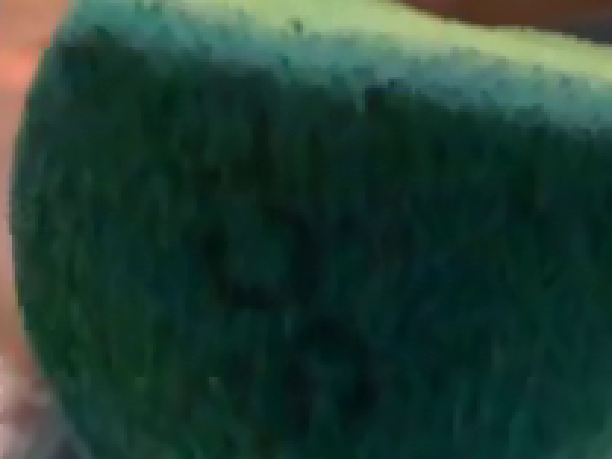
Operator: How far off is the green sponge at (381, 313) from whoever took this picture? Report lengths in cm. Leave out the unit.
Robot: 7.2
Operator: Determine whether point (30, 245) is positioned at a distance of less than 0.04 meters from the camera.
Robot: no
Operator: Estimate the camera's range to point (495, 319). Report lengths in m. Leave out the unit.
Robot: 0.071
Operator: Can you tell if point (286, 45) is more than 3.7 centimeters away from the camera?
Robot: yes
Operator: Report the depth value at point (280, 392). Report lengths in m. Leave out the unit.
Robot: 0.075
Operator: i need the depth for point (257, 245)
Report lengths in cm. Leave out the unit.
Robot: 7.3
